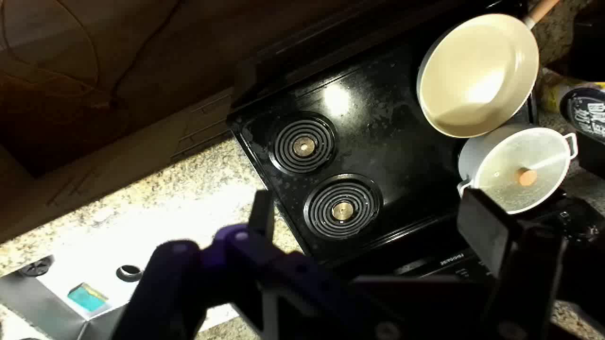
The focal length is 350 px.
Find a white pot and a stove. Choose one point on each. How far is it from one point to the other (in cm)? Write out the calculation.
White pot: pixel (470, 153), depth ≈ 89.6 cm
Stove: pixel (401, 156), depth ≈ 93.0 cm
Offset in the image plane ≈ 16.9 cm
Depth offset = 93.0 - 89.6 = 3.4 cm
Distance = √(offset in the image plane² + depth offset²) = √(16.9² + 3.4²) = 17.2 cm
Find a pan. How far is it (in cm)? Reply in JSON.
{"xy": [472, 61], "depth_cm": 83.6}
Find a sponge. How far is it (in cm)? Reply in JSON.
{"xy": [87, 297], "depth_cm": 125.6}
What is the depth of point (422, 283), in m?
0.099
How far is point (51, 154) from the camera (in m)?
1.675
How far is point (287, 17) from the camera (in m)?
1.505
